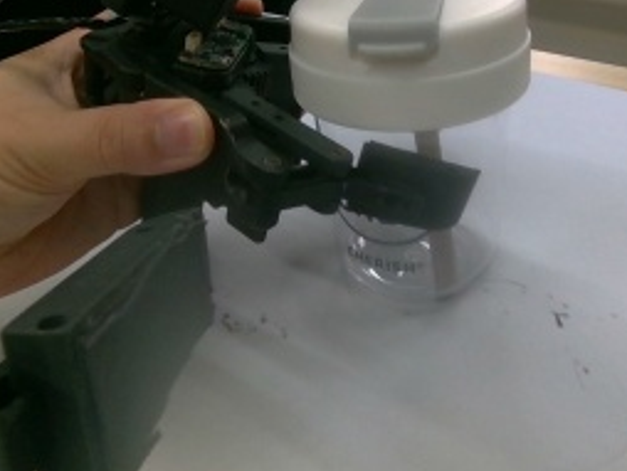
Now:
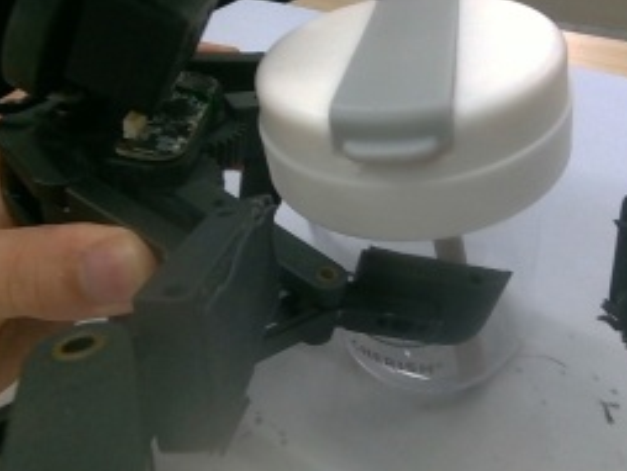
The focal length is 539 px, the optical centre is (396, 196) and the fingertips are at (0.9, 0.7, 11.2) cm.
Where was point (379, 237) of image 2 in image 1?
[377, 127]
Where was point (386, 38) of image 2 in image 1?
out of view
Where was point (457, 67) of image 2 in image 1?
[444, 1]
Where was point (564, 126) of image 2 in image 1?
[523, 55]
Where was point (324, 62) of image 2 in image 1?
[345, 0]
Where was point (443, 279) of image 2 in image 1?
[424, 166]
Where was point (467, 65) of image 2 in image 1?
[452, 0]
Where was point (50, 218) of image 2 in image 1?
[128, 99]
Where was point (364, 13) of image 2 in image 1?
out of view
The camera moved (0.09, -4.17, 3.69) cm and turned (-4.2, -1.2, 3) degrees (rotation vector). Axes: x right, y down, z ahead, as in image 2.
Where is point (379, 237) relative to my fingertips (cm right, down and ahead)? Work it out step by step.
Match in image 1: (377, 127)
Lens distortion: small
Corrected for the turn = (377, 127) rotated by (4.2, 1.2, -3) degrees = (383, 87)
Disparity in y = 87 - 237 = -150 px
Pixels from centre = 87 - 196 = -109 px
Depth = (focal length * move down - pixels from centre * move ahead) / disparity = (539 * (-4.17) - (-109) * 3.69) / (-150) = (-2247.63 - (-402.21)) / (-150) = -1845.42 / (-150) = 12.3 cm
Right of the camera = (x - centre x) * depth / focal length = (379 - 396) * 12.3 / 539 = -0.4 cm
Down from the camera = (y - centre y) * depth / focal length = (237 - 196) * 12.3 / 539 = 0.9 cm
From the fingertips = (right, down, depth) - fingertips = (-0.4, 0.9, 12.3) - (0.9, 0.7, 11.2) = (-1.3, 0.2, 1.1) cm
Between the fingers? maybe
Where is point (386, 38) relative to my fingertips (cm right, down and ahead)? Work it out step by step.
Match in image 1: out of view, so can't triangulate
Estimated depth ~ 13.8 cm
Right of the camera = (x - centre x) * depth / focal length = (386 - 396) * 13.8 / 539 = -0.3 cm
Down from the camera = (y - centre y) * depth / focal length = (38 - 196) * 13.8 / 539 = -4.0 cm
From the fingertips = (right, down, depth) - fingertips = (-0.3, -4.0, 13.8) - (0.9, 0.7, 11.2) = (-1.2, -4.7, 2.6) cm
Between the fingers? no
